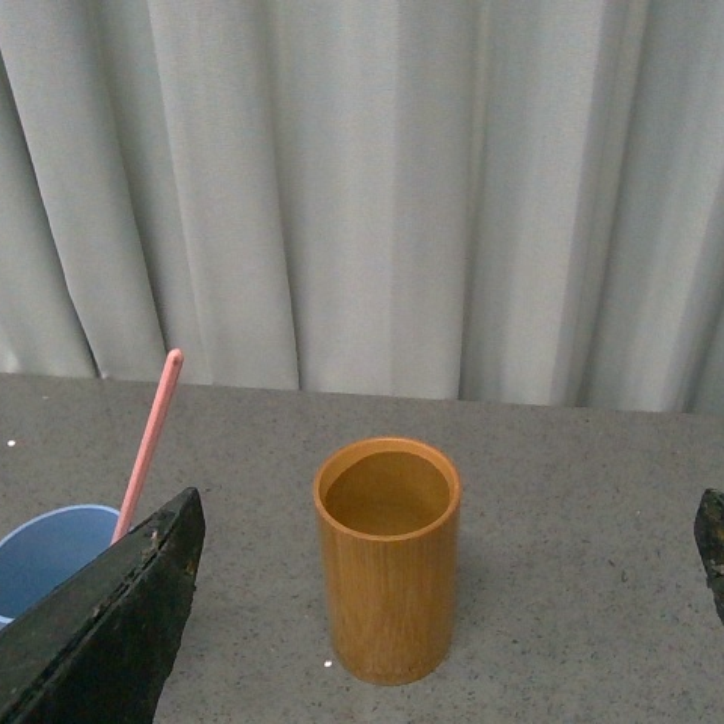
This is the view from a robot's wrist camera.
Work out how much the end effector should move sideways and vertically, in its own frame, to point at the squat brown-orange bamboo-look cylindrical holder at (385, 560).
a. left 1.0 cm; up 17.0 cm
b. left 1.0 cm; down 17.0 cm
b.
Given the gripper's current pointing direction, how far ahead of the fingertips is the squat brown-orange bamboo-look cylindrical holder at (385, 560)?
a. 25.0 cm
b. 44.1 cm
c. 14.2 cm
c.
